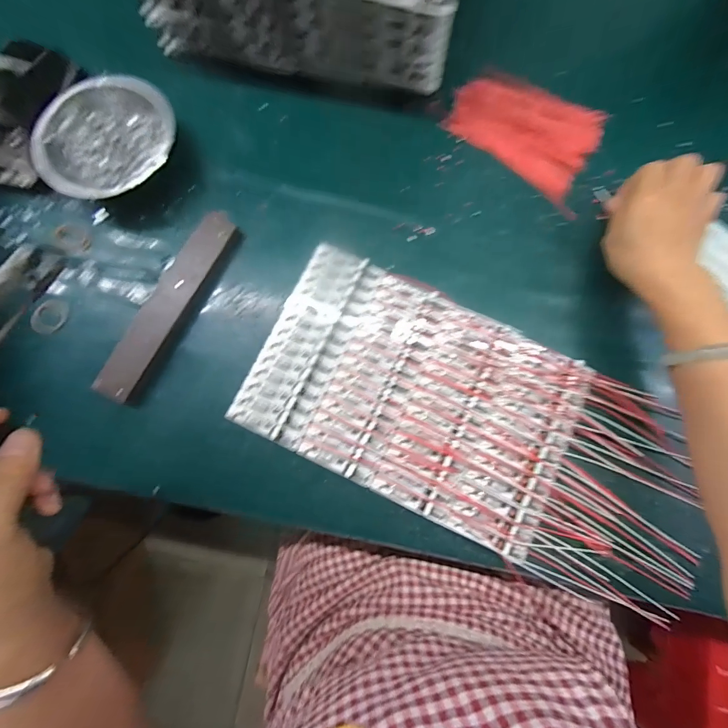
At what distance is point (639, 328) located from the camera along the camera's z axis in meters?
0.369

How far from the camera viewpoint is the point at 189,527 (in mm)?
1003

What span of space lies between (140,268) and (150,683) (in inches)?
46.68

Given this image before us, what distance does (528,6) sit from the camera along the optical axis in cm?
51.0

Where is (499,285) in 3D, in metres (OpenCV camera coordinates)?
(0.151, -0.087, 0.390)

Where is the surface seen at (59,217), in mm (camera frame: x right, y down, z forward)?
(-309, -149, 357)

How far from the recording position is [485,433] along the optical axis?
327mm

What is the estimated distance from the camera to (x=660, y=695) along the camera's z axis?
597mm

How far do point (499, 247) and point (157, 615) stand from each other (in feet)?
4.075

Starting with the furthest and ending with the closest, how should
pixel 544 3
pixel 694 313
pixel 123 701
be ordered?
pixel 123 701
pixel 544 3
pixel 694 313

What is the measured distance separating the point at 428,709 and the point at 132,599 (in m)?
1.065

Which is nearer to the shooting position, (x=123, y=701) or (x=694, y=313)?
(x=694, y=313)

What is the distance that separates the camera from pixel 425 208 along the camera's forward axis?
379mm

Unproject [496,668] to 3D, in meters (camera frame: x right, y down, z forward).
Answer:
(0.085, 0.195, 0.225)

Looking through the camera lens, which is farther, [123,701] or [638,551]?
[123,701]

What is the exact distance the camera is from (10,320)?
0.730 feet

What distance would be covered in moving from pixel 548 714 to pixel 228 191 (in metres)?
0.467

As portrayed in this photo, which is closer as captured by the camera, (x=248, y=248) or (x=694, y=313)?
(x=694, y=313)

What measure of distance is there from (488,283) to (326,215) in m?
0.191

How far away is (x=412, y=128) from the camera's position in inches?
14.98

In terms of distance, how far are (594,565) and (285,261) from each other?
0.406 meters

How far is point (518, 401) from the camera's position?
0.333m

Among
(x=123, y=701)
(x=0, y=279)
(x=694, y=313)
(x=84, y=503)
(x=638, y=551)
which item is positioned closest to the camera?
(x=0, y=279)
